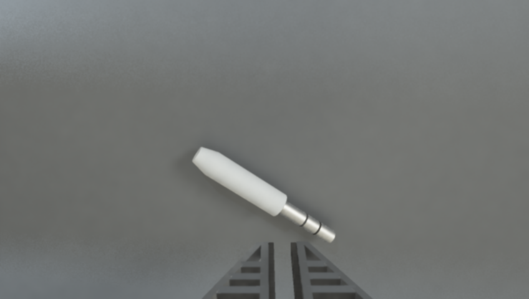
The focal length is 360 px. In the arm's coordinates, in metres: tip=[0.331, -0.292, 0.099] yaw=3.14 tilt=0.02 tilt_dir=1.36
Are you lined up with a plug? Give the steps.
Plug: at (257, 191)
Spot straight below the gripper: (280, 208)
Error right in the image ≈ -0.010 m
Error up in the image ≈ 0.009 m
Image right, in the arm's axes = (cos(yaw), sin(yaw)) = (cos(3.14), sin(3.14)) = (-1.000, 0.002)
Image up, in the arm's axes = (-sin(yaw), cos(yaw)) = (-0.002, -1.000)
Move = error right * image right + error up * image up = -0.010 * (-1.000, 0.002) + 0.009 * (-0.002, -1.000) = (0.010, -0.009) m
Goal = tip + move = (0.331, -0.292) + (0.010, -0.009) = (0.341, -0.301) m
Distance to move = sqrt(0.010^2 + (-0.009)^2) = 0.013 m
Lined up (within 0.02 m)? 0.013 < 0.02, so yes
